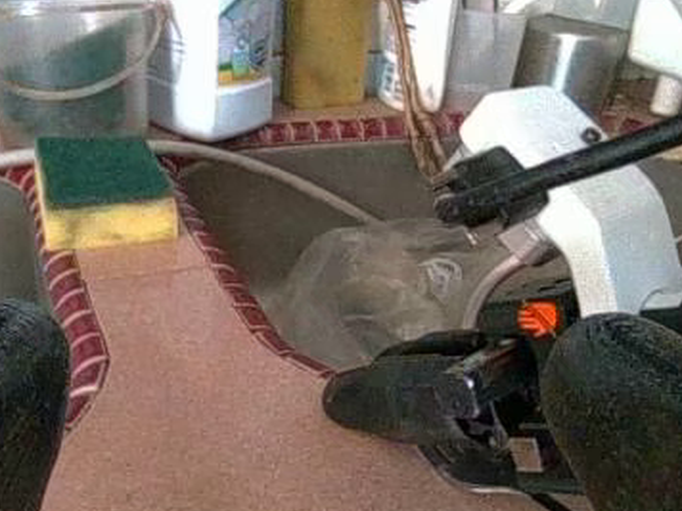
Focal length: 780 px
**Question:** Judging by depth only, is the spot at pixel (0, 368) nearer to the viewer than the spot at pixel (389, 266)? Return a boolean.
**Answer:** True

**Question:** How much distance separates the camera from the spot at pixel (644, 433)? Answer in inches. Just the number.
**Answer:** 3.3

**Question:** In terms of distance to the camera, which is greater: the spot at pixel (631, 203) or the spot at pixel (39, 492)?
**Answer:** spot at pixel (631, 203)

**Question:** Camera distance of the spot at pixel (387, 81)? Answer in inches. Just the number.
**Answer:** 25.3

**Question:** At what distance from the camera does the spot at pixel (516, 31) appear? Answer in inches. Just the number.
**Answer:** 25.7

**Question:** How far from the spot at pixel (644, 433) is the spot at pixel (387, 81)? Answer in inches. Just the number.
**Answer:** 22.8

